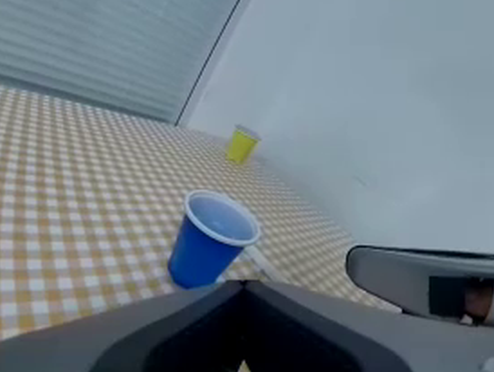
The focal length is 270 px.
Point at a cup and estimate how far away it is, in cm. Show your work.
Location: (204, 242)
Edges: (177, 234), (241, 251)
Apparent size = sqrt((241 - 177)^2 + (251 - 234)^2) = 66 px
Physical size ≈ 5.6 cm
Distance from the camera = focal length * physical size / apparent size = 270 * 5.6 / 66 = 22.9 cm
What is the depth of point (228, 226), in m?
0.261
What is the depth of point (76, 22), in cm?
44.9
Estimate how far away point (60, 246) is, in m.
0.201
